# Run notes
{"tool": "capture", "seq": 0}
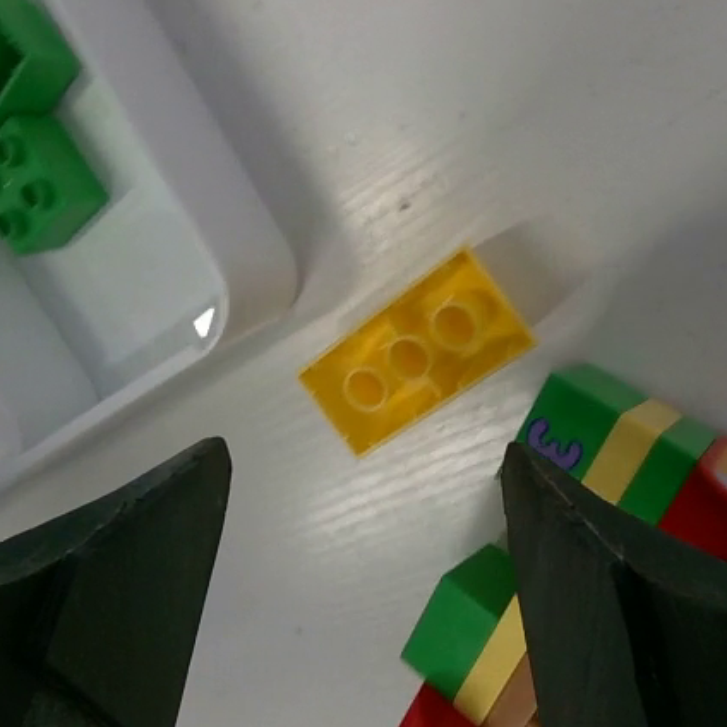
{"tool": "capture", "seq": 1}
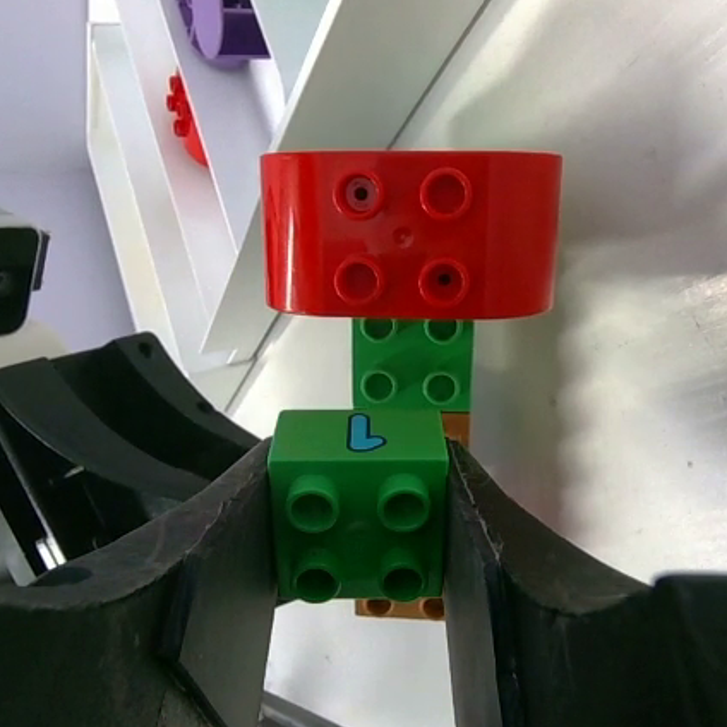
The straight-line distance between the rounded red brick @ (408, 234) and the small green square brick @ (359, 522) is 5.6 cm.
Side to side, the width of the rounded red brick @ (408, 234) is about 3.2 cm.
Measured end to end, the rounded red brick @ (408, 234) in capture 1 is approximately 6.0 cm.
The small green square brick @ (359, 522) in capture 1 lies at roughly 12.8 cm from the camera.
